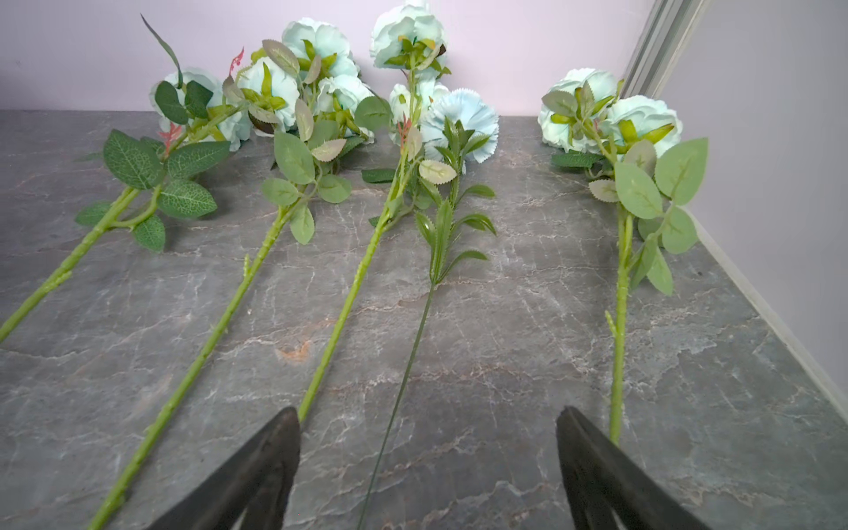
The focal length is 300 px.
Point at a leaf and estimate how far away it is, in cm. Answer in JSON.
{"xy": [187, 201], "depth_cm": 24.3}
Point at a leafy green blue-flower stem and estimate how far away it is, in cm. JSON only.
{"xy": [113, 501], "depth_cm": 13.6}
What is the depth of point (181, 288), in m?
0.214
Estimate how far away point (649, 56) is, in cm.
36.2
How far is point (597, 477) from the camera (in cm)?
7.5
